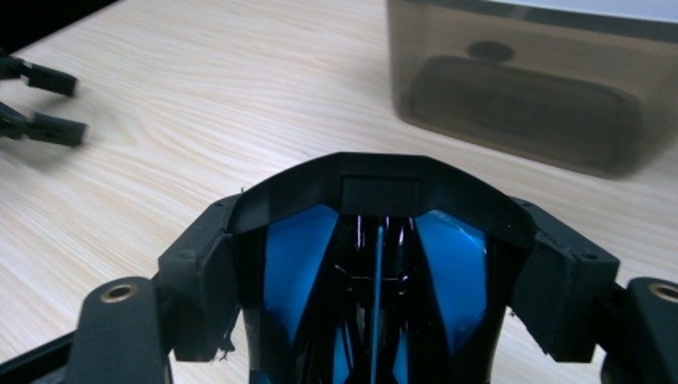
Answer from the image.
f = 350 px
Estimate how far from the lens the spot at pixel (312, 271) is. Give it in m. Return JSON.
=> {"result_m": 0.080}
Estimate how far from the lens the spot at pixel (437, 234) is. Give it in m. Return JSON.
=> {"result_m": 0.079}
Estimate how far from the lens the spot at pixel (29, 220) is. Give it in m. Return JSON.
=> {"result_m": 0.276}
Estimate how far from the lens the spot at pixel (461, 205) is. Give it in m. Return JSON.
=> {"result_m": 0.077}
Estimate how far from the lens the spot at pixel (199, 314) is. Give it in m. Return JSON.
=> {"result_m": 0.065}
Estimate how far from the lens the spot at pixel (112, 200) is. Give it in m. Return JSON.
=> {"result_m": 0.282}
